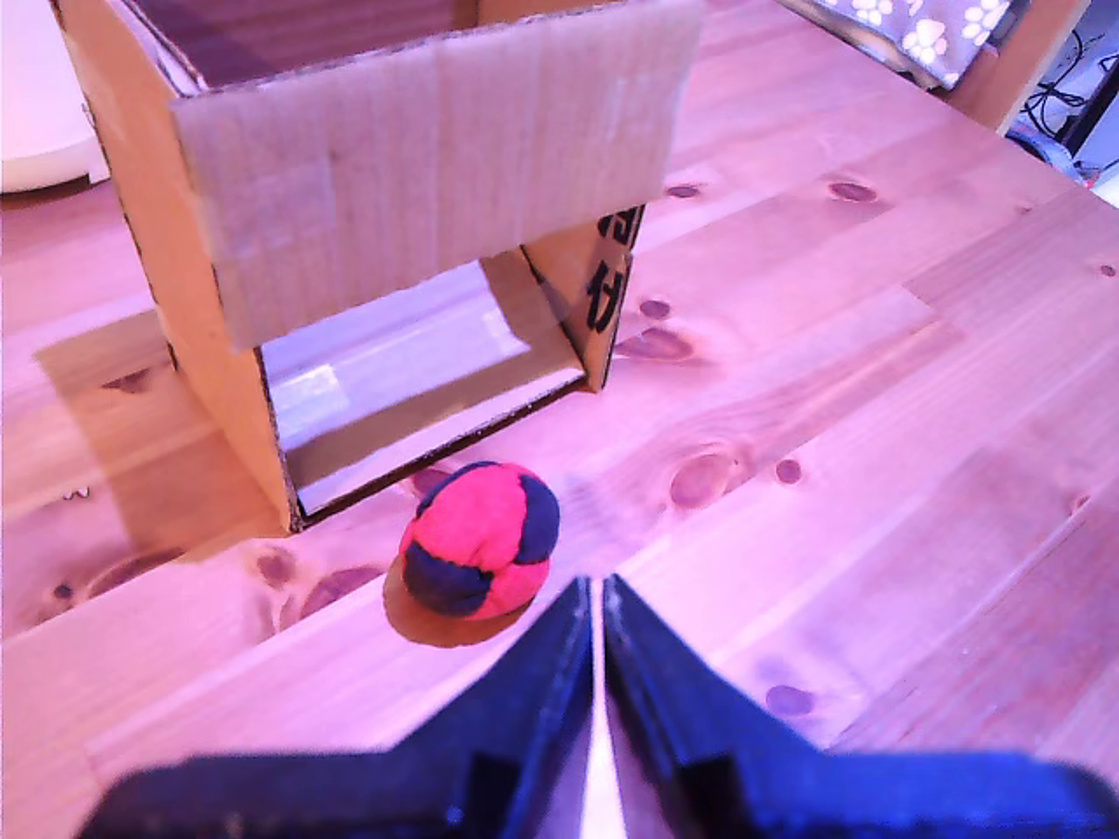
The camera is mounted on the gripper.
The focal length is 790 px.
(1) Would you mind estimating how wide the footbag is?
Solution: Approx. 0.049 m.
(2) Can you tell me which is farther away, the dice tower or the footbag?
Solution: The footbag.
